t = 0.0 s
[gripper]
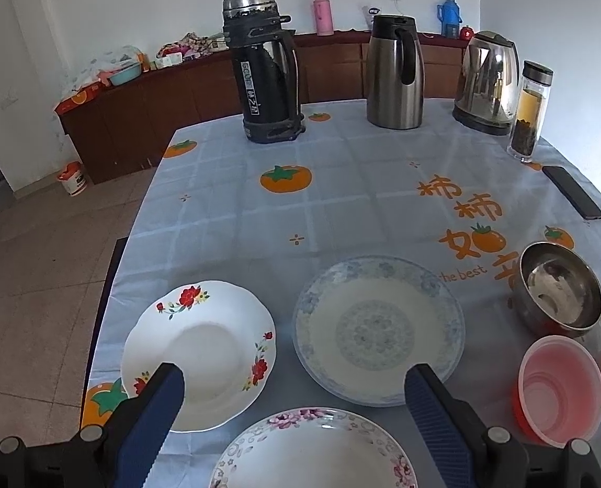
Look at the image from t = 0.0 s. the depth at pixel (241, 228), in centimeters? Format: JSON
{"value_cm": 47.6}
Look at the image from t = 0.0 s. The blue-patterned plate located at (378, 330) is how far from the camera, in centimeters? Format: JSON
{"value_cm": 32.6}
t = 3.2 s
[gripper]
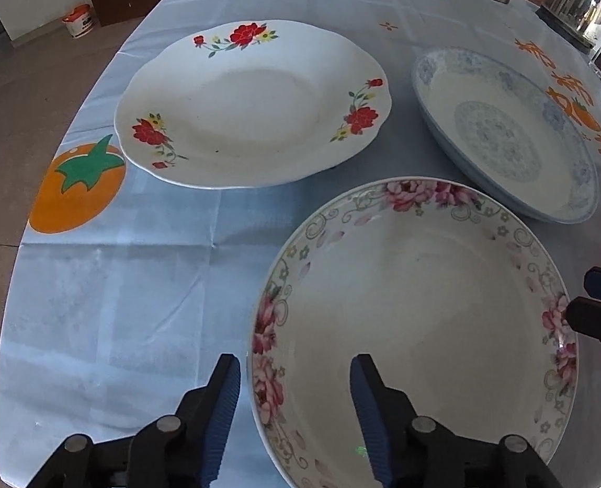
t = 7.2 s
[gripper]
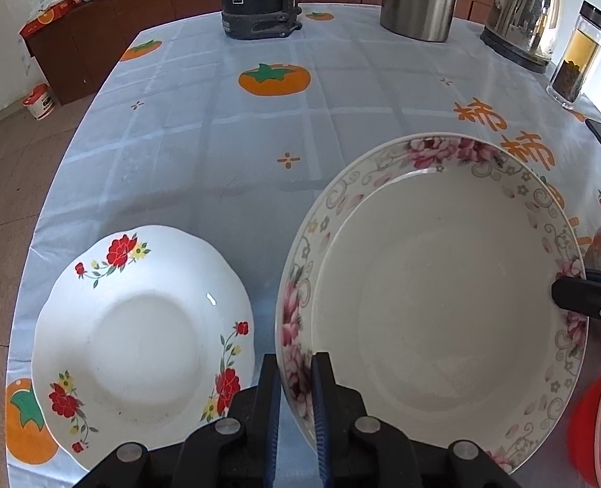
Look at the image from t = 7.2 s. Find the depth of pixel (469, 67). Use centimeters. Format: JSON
{"value_cm": 41.6}
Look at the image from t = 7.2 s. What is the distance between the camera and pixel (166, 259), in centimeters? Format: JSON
{"value_cm": 21.8}
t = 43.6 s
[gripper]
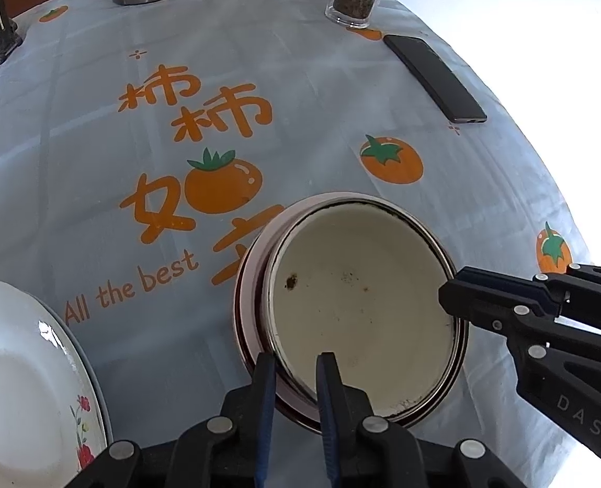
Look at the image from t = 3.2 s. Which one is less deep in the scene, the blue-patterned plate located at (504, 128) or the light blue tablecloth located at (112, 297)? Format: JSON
{"value": "light blue tablecloth"}
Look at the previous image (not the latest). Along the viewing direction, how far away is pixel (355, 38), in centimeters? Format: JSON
{"value_cm": 44.6}
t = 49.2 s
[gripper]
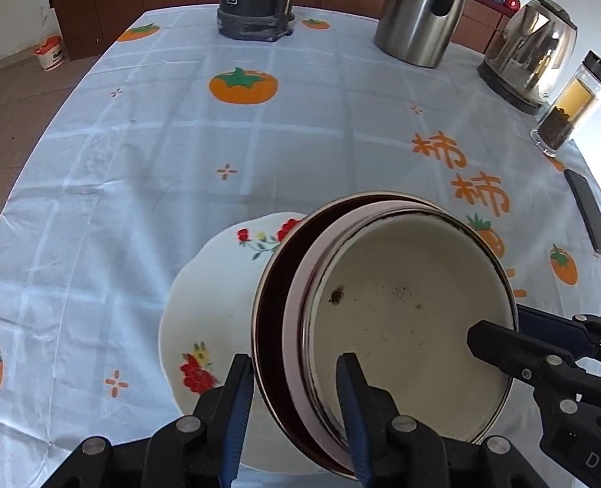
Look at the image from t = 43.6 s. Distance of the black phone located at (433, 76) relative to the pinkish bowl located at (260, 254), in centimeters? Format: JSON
{"value_cm": 34.8}
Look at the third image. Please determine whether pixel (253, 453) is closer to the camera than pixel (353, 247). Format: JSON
{"value": true}
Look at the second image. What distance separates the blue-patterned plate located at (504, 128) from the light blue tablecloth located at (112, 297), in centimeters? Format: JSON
{"value_cm": 30.9}
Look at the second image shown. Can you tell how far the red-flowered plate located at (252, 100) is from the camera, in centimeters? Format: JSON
{"value_cm": 21.3}
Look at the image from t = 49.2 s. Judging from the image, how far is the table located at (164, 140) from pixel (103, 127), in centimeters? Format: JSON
{"value_cm": 10.1}
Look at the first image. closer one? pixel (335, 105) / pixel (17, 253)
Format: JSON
{"value": "pixel (335, 105)"}
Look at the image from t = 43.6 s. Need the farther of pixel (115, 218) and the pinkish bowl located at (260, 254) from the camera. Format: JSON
{"value": "pixel (115, 218)"}
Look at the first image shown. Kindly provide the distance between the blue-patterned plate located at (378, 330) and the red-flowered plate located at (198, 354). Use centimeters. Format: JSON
{"value_cm": 20.0}
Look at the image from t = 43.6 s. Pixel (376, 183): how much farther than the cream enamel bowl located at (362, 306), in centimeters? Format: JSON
{"value_cm": 7.0}
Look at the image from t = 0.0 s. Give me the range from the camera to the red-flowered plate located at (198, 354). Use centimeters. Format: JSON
{"value_cm": 32.9}
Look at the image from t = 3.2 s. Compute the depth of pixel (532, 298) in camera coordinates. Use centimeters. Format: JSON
{"value_cm": 14.9}
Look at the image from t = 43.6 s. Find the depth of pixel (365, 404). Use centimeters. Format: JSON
{"value_cm": 8.7}
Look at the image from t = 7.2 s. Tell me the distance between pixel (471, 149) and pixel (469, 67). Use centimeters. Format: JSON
{"value_cm": 41.6}
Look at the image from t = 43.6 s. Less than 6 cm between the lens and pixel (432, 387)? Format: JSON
{"value": false}
